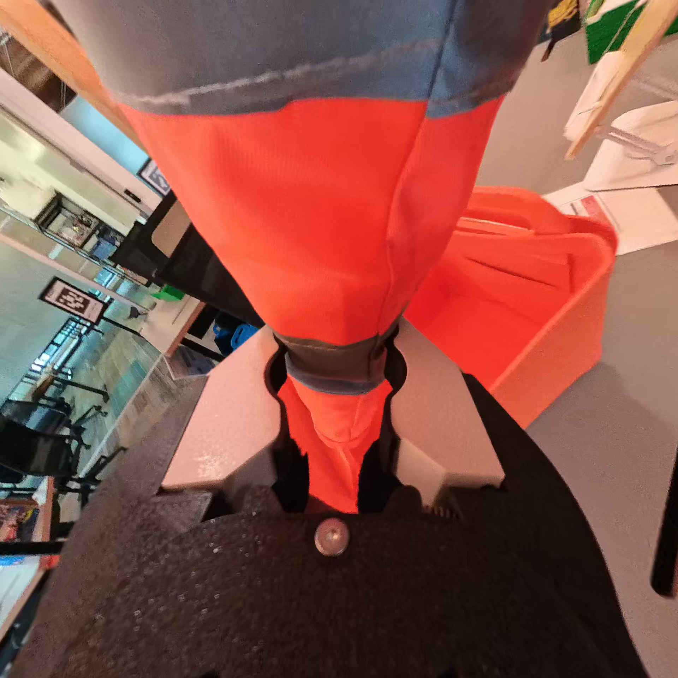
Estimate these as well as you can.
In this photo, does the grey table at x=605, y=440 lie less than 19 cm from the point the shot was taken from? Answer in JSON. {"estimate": false}
